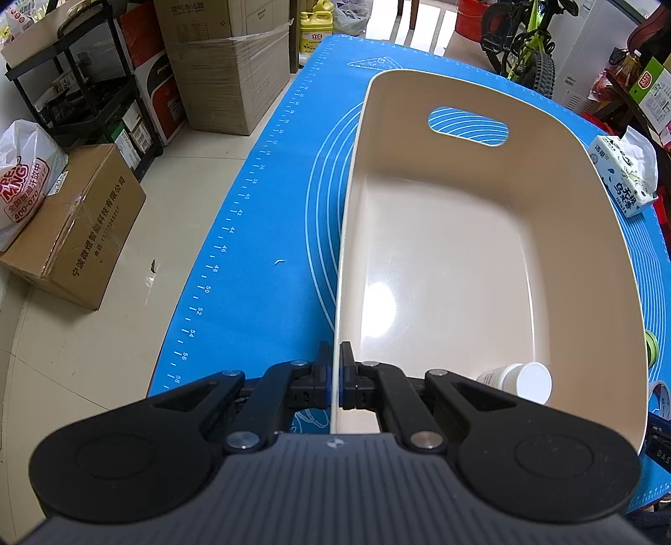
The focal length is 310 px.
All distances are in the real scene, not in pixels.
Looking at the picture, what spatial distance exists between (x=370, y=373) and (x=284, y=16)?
1.15 m

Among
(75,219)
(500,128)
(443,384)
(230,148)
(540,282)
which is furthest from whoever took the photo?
(230,148)

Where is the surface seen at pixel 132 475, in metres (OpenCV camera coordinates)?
(-0.039, 0.038, 0.040)

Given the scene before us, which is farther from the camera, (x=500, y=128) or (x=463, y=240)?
(x=500, y=128)

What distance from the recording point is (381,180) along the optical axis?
0.975 feet

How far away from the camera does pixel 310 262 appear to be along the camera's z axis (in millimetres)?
261

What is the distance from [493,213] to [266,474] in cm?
32.2

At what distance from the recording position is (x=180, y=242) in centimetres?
77.7

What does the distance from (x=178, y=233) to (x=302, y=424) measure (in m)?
0.75

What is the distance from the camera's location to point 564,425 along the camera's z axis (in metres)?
0.05

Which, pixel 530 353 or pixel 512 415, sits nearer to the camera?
pixel 512 415

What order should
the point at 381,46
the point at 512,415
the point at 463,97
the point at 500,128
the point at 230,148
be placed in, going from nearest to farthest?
1. the point at 512,415
2. the point at 463,97
3. the point at 500,128
4. the point at 381,46
5. the point at 230,148

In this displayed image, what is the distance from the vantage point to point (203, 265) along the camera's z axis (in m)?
0.25

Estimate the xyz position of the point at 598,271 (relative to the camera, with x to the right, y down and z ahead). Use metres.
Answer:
(0.207, -0.002, 0.184)

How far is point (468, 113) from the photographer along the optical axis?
372 mm

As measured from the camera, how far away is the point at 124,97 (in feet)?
2.07

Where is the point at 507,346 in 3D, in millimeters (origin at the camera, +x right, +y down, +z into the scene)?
(149, 63, 241)

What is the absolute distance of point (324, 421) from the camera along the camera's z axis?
20.3 centimetres

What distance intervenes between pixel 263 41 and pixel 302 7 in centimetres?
53.5

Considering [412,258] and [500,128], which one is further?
[500,128]

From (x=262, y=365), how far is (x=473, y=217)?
24.2 cm

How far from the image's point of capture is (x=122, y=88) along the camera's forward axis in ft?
1.99

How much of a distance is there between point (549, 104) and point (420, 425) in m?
0.64
